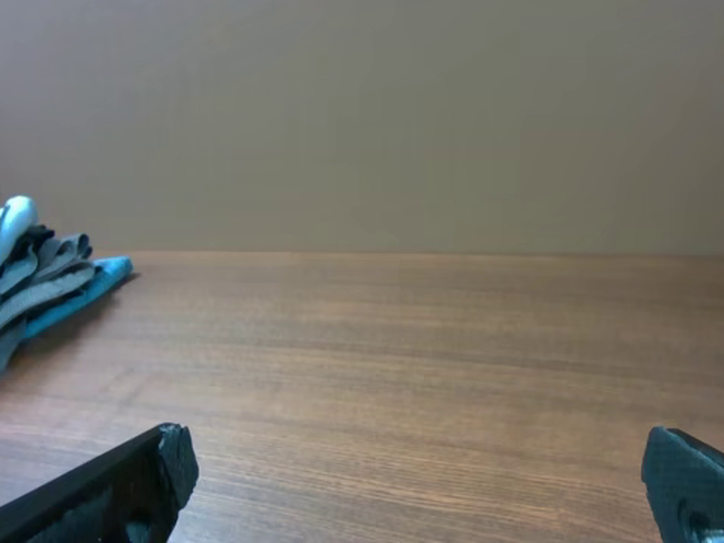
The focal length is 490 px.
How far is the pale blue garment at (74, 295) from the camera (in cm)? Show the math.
Real span ≈ 16.3 cm
Opposite edges: (24, 334), (127, 256)
Span in the image = √((127 - 24)² + (334 - 256)²) = 129 px
Depth = focal length · real span / span in the image = 490 · 16.3 / 129 = 61.9 cm
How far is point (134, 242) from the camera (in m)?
0.772
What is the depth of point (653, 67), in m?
0.486
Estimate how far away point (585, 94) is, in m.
0.515
